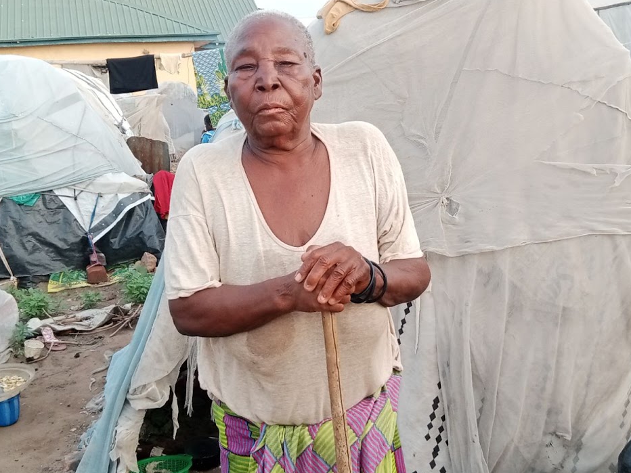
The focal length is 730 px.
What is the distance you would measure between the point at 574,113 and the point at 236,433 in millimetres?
2589

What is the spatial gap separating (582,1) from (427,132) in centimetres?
111

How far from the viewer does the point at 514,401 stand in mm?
3800

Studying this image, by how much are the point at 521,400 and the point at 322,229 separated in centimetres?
246

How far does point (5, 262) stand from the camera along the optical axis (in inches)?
378

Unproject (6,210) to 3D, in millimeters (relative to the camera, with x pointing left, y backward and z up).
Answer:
(3989, -9634, 349)

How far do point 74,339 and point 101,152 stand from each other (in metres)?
3.57

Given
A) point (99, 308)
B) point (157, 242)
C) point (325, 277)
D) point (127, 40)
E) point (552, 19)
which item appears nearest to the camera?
point (325, 277)

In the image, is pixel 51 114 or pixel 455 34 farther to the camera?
pixel 51 114

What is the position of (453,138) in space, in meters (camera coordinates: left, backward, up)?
(-0.74, -3.83, 0.52)

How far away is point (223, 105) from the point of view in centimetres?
2051

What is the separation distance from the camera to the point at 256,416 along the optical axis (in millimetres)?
1857

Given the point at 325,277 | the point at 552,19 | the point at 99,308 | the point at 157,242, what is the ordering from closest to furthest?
the point at 325,277
the point at 552,19
the point at 99,308
the point at 157,242

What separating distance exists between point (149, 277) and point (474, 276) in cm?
592

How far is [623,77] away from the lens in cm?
364

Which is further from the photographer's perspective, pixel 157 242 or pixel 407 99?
pixel 157 242

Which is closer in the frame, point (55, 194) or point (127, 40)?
point (55, 194)

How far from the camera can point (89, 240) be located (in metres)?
9.86

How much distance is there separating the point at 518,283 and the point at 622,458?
958 mm

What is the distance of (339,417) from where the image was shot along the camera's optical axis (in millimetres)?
1651

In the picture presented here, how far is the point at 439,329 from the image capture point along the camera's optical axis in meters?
3.88

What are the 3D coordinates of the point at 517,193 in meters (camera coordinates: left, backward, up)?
(-1.05, -3.72, 0.22)

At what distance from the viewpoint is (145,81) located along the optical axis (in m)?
18.1
